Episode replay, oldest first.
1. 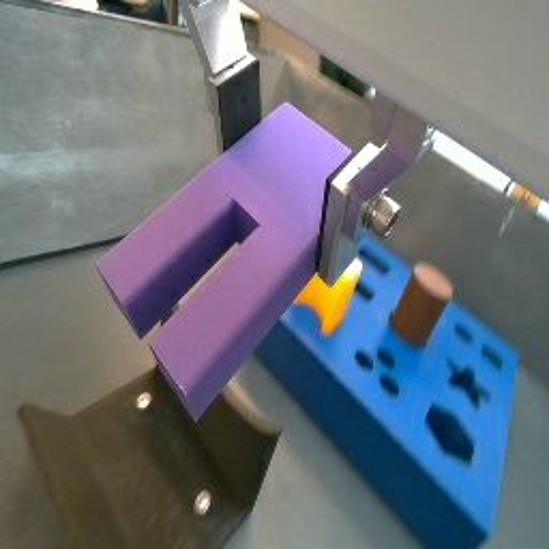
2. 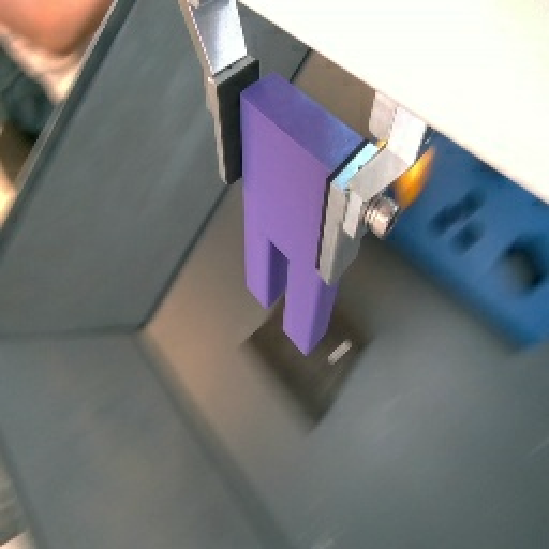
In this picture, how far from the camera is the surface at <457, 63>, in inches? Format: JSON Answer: {"result_in": 2.5}
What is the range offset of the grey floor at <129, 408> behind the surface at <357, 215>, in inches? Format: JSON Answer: {"result_in": 14.3}
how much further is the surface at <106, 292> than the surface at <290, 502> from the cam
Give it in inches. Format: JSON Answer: {"result_in": 3.2}
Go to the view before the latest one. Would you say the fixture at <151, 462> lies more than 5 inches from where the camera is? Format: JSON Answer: {"result": true}
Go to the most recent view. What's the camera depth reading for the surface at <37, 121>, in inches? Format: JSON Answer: {"result_in": 32.7}
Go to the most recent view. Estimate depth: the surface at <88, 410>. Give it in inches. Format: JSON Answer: {"result_in": 17.9}
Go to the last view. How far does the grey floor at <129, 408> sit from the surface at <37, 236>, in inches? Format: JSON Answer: {"result_in": 8.8}
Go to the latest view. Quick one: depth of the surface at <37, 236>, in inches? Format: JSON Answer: {"result_in": 18.3}
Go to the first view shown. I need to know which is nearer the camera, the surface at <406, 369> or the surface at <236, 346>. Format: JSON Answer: {"result": "surface at <236, 346>"}
